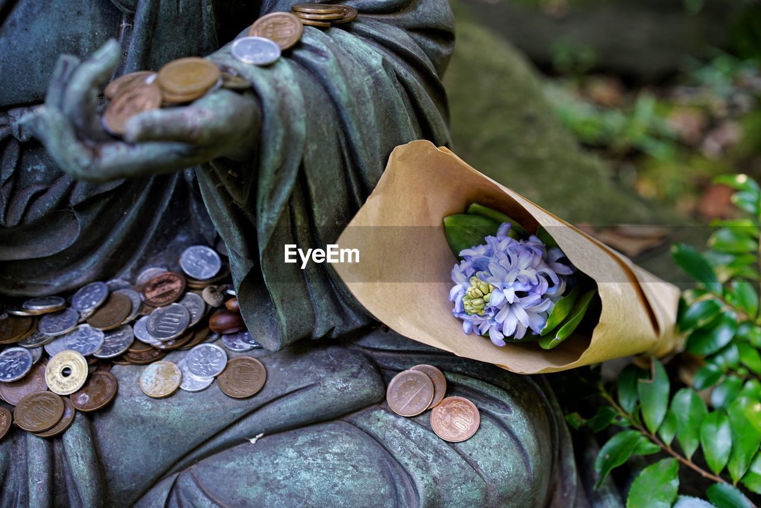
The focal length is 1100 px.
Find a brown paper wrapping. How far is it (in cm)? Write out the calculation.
Location: (433, 260)
Endpoints: (354, 217), (679, 342)
Size in pixels = √((679 − 354)² + (342 − 217)²) = 348 px
Actual size ≈ 15.8 cm
Depth = focal length × actual size / size in pixels = 1100 × 15.8 / 348 = 49.9 cm
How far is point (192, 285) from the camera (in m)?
0.542
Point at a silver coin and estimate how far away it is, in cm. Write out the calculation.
Location: (255, 50)
Endpoints: (231, 48), (279, 53)
Size in pixels = √((279 − 231)² + (53 − 48)²) = 48 px
Actual size ≈ 2.0 cm
Depth = focal length × actual size / size in pixels = 1100 × 2.0 / 48 = 45.8 cm
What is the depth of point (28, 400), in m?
0.489
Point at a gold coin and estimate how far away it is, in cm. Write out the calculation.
Location: (188, 76)
Endpoints: (157, 81), (220, 71)
Size in pixels = √((220 − 157)² + (81 − 71)²) = 64 px
Actual size ≈ 2.4 cm
Depth = focal length × actual size / size in pixels = 1100 × 2.4 / 64 = 41.2 cm
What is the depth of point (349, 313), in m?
0.516
